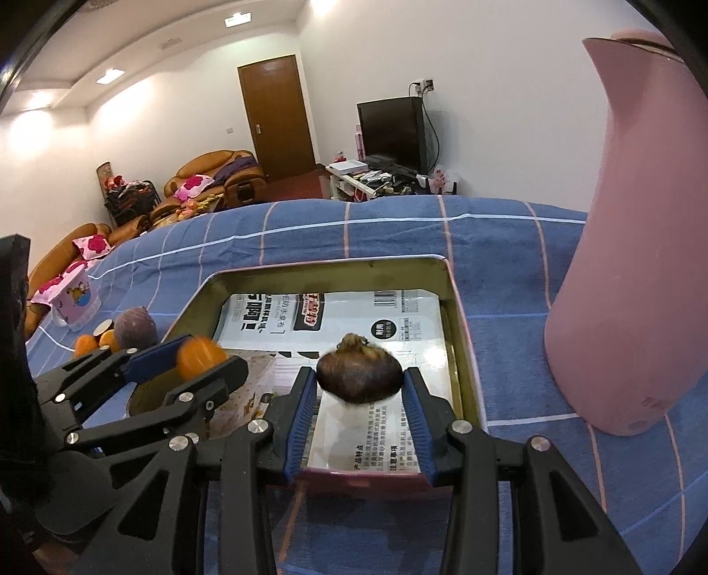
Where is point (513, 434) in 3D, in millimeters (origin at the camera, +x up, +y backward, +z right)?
(-75, -125, 90)

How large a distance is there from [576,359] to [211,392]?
0.203 m

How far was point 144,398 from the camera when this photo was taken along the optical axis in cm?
13.1

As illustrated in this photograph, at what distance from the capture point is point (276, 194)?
131.35 inches

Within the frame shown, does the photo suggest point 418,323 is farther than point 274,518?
Yes

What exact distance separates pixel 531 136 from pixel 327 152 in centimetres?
324.2

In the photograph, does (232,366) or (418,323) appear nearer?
(232,366)

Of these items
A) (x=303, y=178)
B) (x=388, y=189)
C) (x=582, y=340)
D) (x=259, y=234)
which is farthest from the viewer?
(x=303, y=178)

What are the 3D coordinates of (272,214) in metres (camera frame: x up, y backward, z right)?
(0.095, -0.267, -0.089)

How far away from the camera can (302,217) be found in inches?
10.05

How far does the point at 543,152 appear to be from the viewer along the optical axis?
71.1cm

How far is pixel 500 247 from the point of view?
20.4 cm

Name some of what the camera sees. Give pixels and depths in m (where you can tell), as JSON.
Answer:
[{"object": "printed white sheet", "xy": [354, 319], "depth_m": 0.213}, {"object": "small pink printed cup", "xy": [75, 305]}]

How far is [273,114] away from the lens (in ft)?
10.663

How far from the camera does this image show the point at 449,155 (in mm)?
1229

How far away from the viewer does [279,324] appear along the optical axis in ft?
0.722

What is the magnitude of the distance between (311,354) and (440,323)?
9.8cm

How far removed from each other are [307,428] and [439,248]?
179 millimetres
